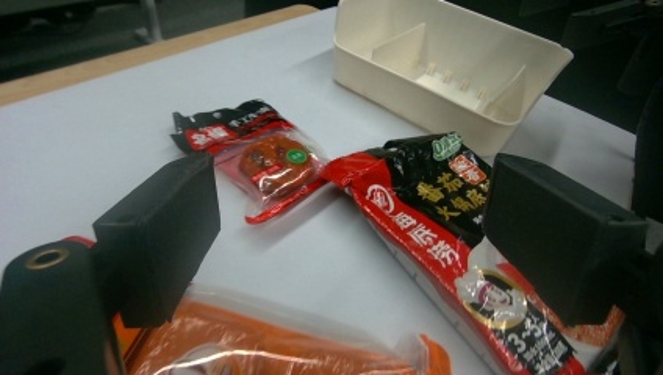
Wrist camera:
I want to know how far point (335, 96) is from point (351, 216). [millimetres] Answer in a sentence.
Between point (335, 96) and point (351, 216), the distance is 182 millimetres.
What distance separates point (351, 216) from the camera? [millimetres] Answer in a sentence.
In this image, the depth of point (351, 216) is roughly 281 millimetres.
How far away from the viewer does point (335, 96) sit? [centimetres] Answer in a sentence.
The distance from the camera to point (335, 96) is 40.5 centimetres.
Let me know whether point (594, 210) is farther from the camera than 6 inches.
No.
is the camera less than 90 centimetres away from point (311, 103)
Yes.
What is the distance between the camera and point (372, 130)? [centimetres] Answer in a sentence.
Looking through the camera, point (372, 130) is about 36.8 centimetres away.
